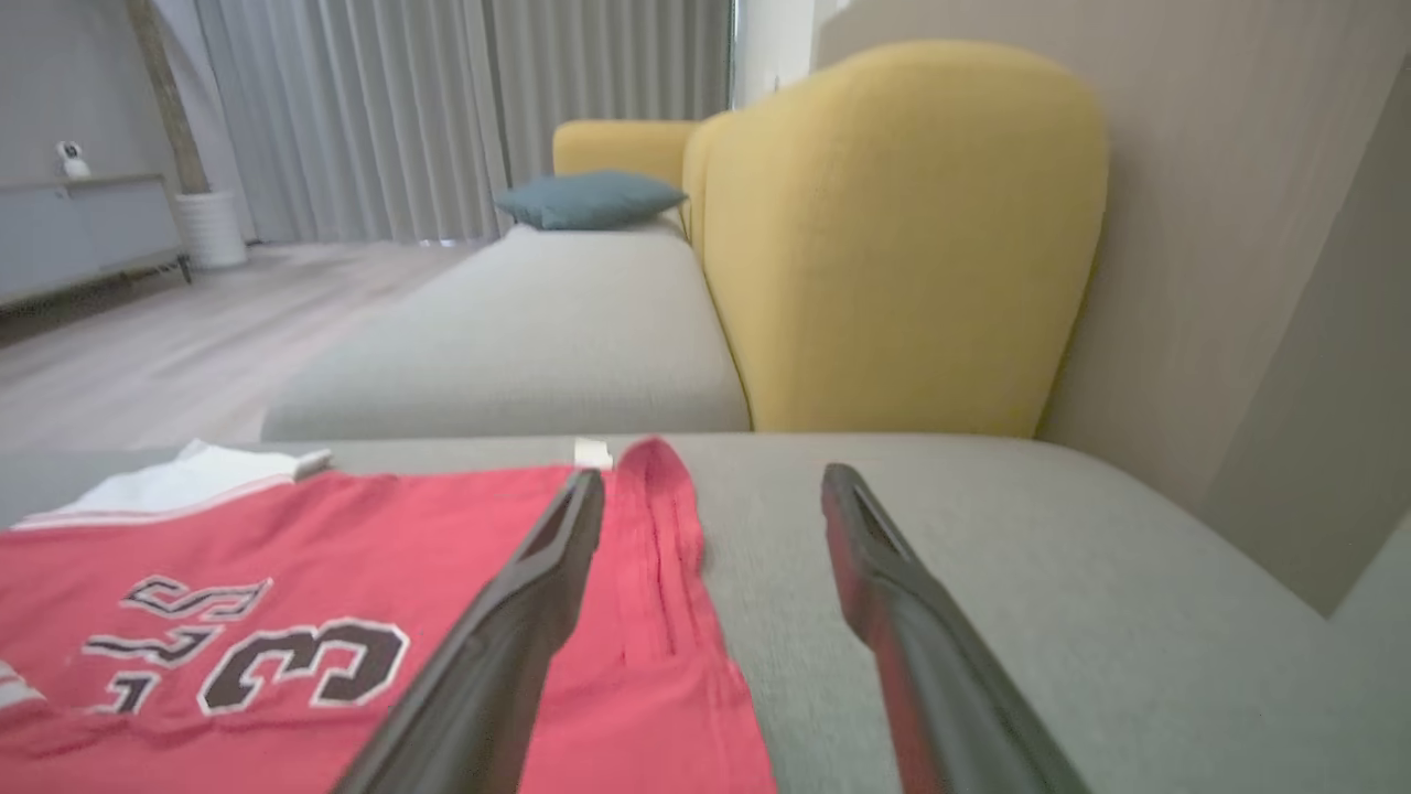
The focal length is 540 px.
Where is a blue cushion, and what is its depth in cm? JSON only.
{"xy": [600, 200], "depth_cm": 158.2}
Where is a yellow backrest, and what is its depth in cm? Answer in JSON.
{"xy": [898, 224], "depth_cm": 47.9}
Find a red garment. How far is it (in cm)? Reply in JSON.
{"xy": [243, 621], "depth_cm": 25.2}
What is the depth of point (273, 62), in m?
2.968
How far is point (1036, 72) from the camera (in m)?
0.456
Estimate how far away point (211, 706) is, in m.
0.214
